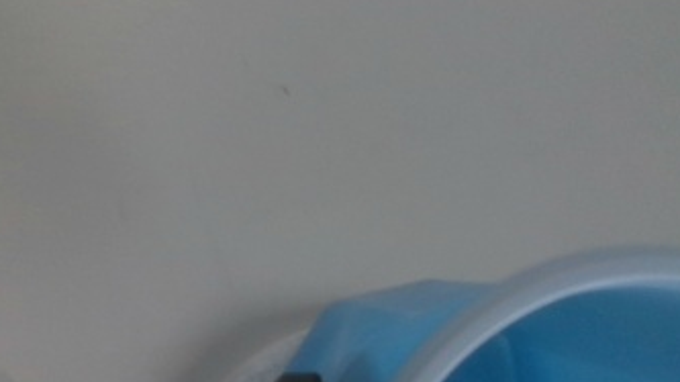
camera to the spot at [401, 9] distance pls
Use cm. That's 25.1cm.
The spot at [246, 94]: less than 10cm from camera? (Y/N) N.
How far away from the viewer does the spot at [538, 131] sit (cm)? Somewhere near 25.2cm.
